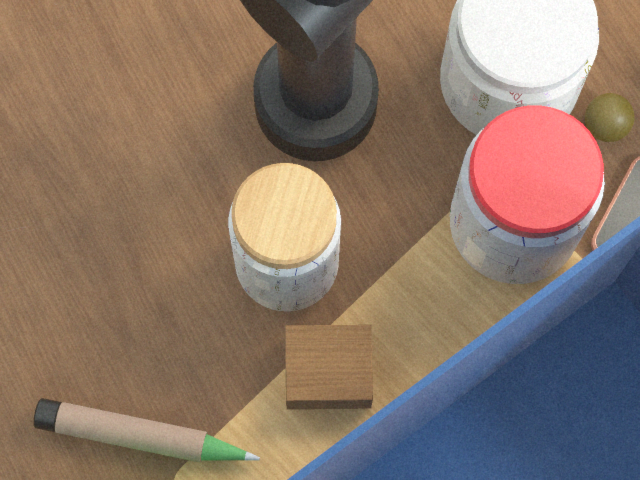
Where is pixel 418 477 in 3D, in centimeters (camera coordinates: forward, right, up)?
(102.7, 5.8, -14.0)

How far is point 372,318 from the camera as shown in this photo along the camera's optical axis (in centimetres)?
105.3

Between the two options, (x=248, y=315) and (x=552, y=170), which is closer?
(x=552, y=170)

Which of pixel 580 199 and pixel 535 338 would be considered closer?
pixel 580 199

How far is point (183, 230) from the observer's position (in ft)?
3.506

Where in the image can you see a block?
[328,367]

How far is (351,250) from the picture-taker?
1.066 metres

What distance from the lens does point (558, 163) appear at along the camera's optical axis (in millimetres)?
961

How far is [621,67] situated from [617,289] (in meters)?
0.144

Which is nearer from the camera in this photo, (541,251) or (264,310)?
(541,251)

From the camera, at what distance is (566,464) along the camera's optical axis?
1029 millimetres

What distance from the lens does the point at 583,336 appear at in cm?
104.9

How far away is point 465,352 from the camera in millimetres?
877

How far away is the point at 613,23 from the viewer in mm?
1105

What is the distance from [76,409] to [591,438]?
11.96 inches

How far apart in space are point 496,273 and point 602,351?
80mm

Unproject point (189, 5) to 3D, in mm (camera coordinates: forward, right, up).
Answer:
(1107, -83, 149)

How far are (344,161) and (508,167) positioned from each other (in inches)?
5.90

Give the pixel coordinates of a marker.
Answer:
[134,433]
